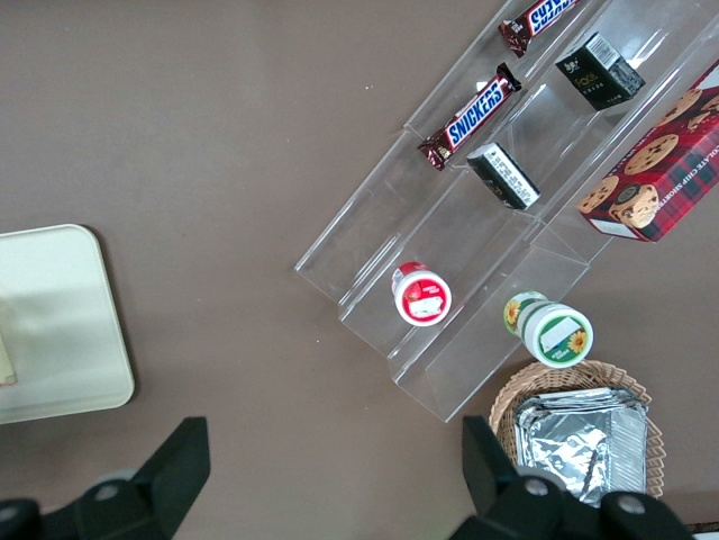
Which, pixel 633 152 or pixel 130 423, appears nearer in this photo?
pixel 633 152

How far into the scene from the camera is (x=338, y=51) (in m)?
0.559

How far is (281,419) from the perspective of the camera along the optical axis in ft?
2.118

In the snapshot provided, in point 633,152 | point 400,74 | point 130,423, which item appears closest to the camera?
point 633,152

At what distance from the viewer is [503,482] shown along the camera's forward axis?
4.12 inches

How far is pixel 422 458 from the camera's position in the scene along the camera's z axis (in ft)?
2.186

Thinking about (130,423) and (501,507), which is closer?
(501,507)

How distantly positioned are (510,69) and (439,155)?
139 mm

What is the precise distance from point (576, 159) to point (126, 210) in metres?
0.588

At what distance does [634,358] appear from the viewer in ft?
2.142

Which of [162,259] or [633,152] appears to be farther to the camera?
[162,259]

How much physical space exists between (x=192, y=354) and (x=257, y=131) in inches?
12.61

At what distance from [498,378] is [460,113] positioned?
1.260 ft

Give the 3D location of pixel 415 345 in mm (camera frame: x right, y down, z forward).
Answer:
(57, 93, 522)

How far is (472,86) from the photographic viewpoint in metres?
0.568

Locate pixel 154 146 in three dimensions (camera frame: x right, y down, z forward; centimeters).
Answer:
(-27.1, -15.3, 57.3)

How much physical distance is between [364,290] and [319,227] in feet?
0.341

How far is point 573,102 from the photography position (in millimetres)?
570

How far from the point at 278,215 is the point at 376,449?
370 mm

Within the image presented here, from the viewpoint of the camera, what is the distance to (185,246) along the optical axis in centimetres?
59.9

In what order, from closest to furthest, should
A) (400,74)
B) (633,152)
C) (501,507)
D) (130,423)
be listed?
1. (501,507)
2. (633,152)
3. (400,74)
4. (130,423)

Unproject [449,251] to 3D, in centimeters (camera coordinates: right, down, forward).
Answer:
(11.3, -2.1, 60.5)

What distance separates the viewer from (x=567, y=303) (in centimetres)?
62.7
